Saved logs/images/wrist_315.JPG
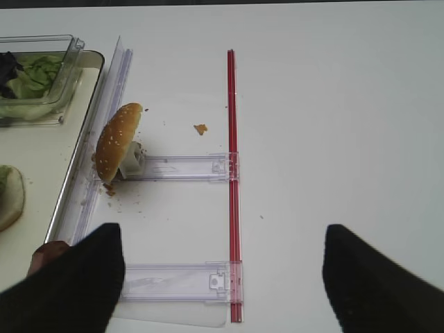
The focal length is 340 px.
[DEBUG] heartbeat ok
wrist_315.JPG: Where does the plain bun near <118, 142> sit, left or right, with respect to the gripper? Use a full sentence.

The plain bun near <118, 142> lies to the gripper's left.

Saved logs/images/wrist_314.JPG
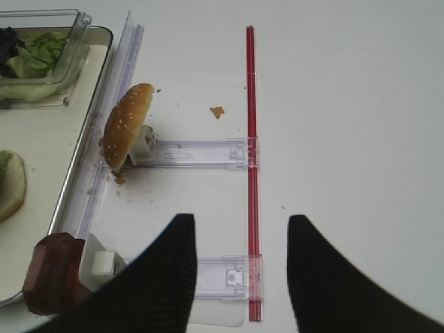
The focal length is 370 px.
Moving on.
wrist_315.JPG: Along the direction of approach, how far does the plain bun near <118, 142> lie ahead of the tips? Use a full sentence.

The plain bun near <118, 142> lies ahead of the gripper tips, along the gripper axis, by 21.8 centimetres.

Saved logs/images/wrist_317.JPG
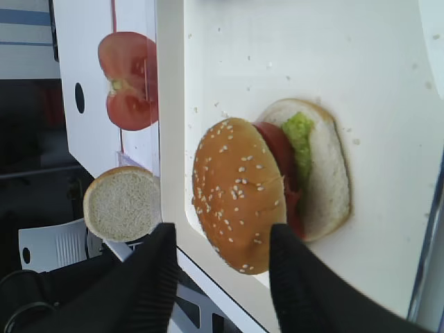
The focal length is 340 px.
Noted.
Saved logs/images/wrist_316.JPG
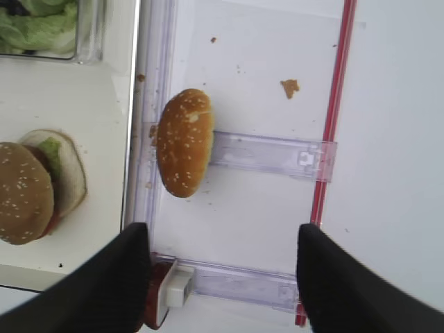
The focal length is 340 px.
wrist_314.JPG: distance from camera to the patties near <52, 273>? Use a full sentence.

The patties near <52, 273> is at a depth of 27.7 centimetres.

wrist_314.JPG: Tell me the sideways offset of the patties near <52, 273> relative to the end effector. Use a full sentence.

The left/right displacement of the patties near <52, 273> relative to the tool tip is 14.1 centimetres to the left.

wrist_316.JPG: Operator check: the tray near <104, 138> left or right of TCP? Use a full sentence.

In the photo, the tray near <104, 138> is found to the left of the gripper.

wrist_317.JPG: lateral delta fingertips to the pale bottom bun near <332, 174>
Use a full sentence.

Laterally, the pale bottom bun near <332, 174> lies away from the gripper tips by 6.1 centimetres to the right.

